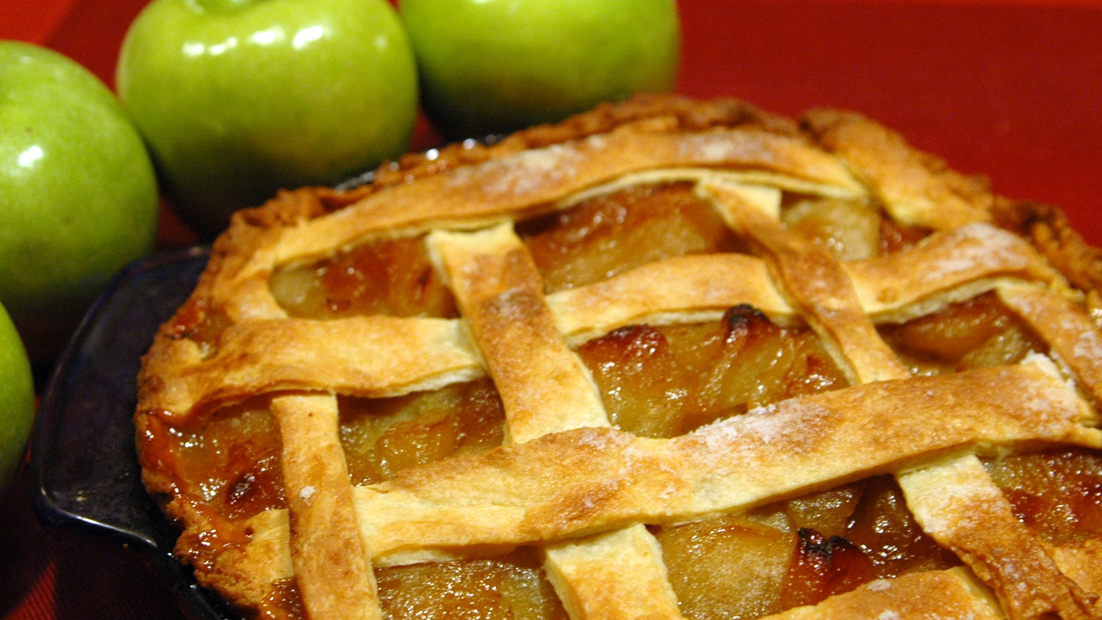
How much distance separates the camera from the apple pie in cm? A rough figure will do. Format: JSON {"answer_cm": 32}
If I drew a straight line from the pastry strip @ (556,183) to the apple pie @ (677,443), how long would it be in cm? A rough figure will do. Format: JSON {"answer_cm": 10}
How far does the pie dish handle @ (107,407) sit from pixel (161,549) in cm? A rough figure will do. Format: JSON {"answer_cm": 5}
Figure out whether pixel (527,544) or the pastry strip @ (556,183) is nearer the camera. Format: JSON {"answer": "pixel (527,544)"}
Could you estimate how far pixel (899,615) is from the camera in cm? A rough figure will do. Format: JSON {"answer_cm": 30}
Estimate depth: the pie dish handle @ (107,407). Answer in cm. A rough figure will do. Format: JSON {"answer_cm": 34}
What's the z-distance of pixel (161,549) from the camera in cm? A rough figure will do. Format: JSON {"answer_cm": 32}
